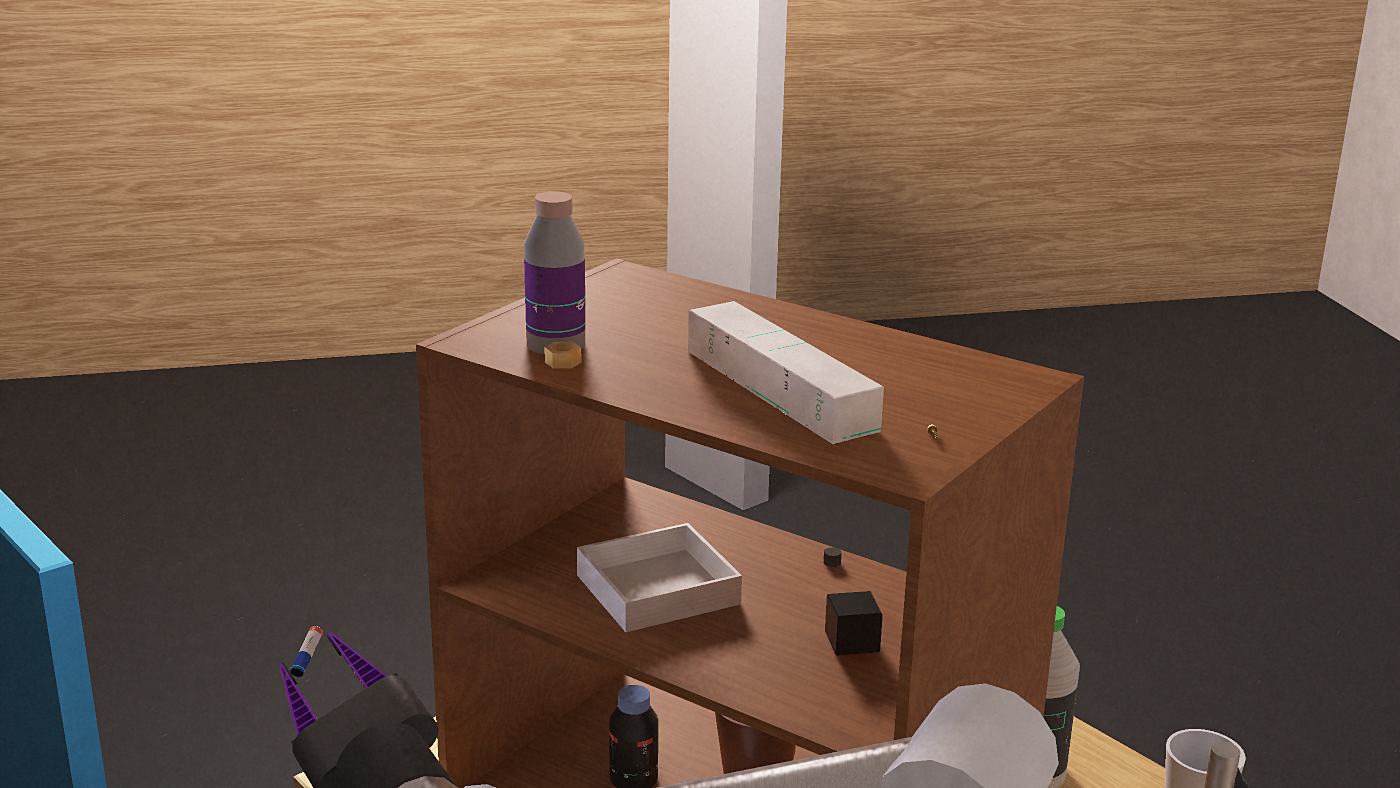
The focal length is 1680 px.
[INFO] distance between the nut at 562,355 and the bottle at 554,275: 0.06 m
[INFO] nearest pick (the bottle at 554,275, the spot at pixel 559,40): the bottle at 554,275
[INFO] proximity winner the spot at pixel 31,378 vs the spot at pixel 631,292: the spot at pixel 631,292
